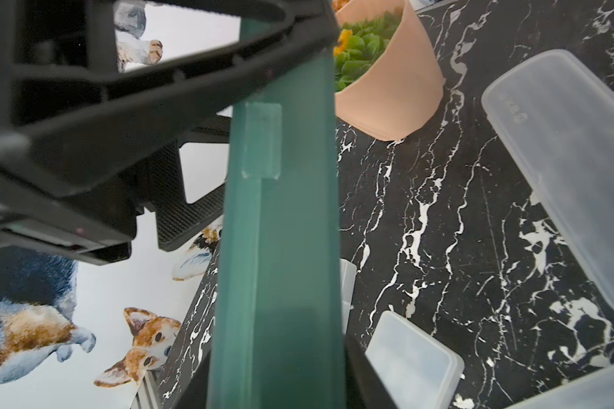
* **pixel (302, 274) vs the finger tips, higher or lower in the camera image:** higher
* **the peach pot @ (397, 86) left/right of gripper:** right
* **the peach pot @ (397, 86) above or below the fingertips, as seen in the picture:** above
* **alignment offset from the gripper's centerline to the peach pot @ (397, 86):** right 107 mm and up 25 mm
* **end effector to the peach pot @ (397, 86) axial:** 241 mm
